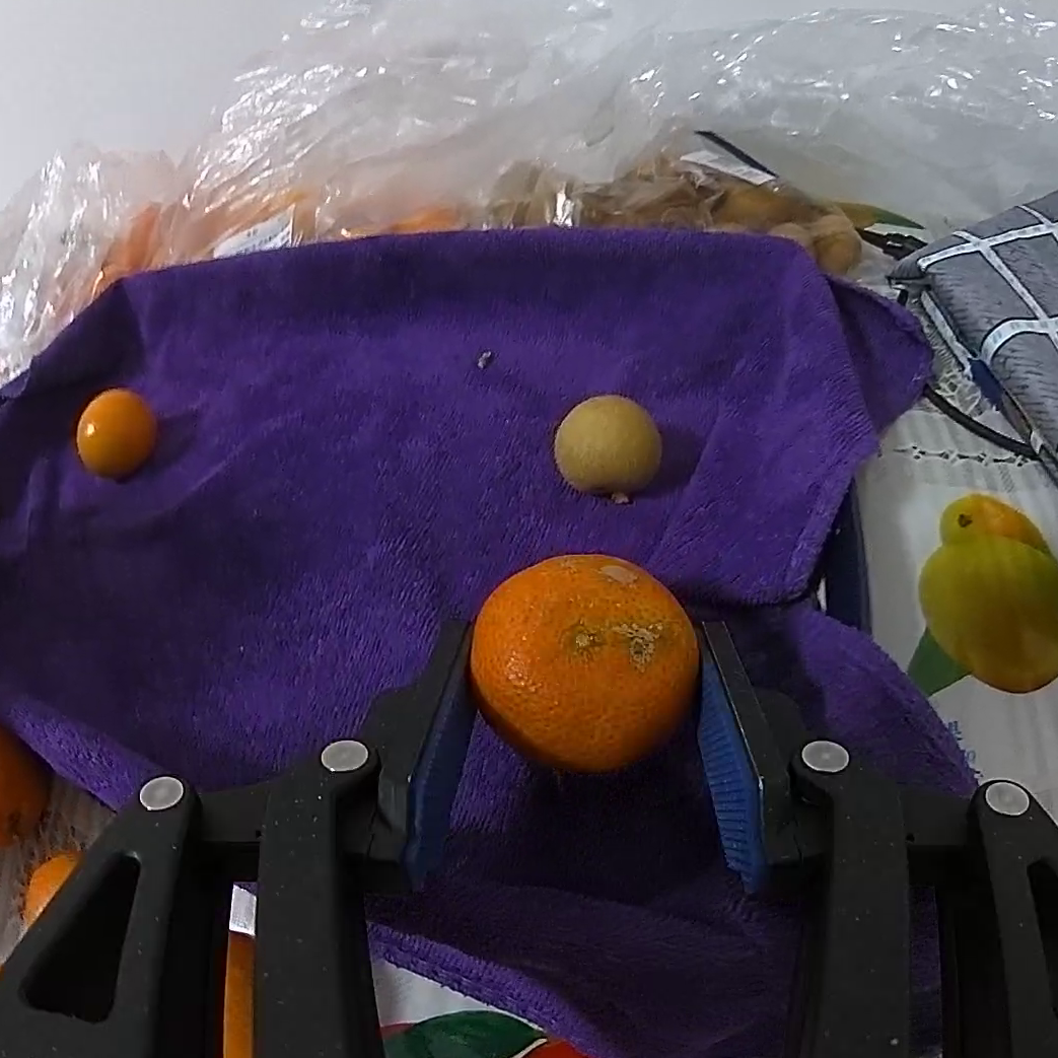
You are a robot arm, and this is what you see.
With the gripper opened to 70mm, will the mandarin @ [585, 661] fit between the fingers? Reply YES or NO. YES
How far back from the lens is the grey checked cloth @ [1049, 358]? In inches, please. Around 5.9in.
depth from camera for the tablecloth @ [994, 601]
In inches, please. Maybe 5.5in.
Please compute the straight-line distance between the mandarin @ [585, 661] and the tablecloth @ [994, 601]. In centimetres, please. It's about 11.8cm.
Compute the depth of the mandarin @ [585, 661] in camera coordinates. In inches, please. Approximately 3.8in.
